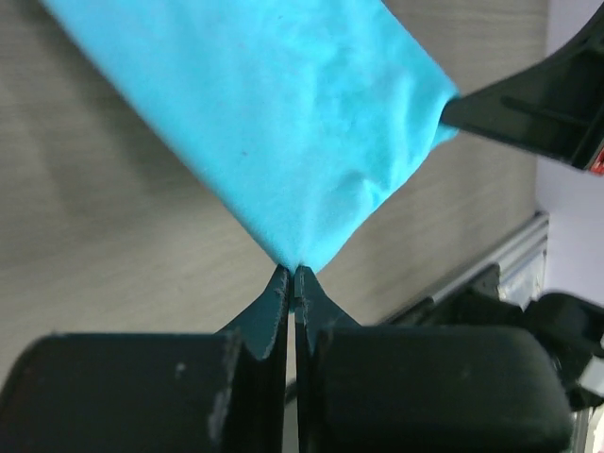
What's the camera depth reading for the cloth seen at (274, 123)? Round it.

Roughly 20 centimeters.

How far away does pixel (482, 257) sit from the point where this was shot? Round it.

Depth: 51 centimeters.

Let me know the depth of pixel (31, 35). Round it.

I'd estimate 17 centimeters.

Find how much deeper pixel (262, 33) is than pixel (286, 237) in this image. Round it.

The gap is 6 centimeters.

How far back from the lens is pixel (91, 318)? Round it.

It's roughly 20 centimeters from the lens.

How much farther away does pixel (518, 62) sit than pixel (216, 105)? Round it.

About 30 centimeters further away.

